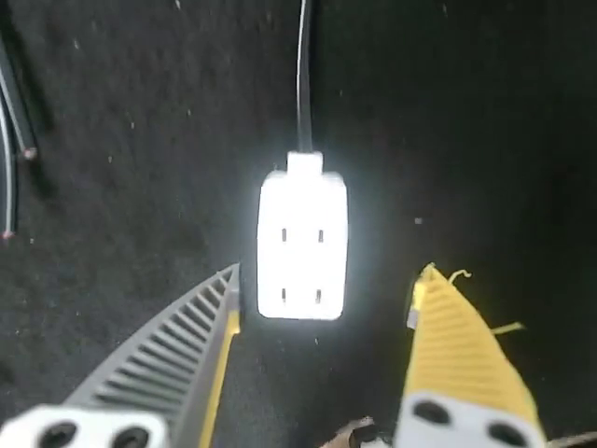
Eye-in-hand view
> Checking: how far is the point at x=96, y=179 from my camera right now, in meters?
0.154 meters
> Say the depth of the point at x=252, y=180. In meters, please.
0.154 meters
> In this picture, how far from the camera is the point at x=521, y=296, in meters?
0.168 meters
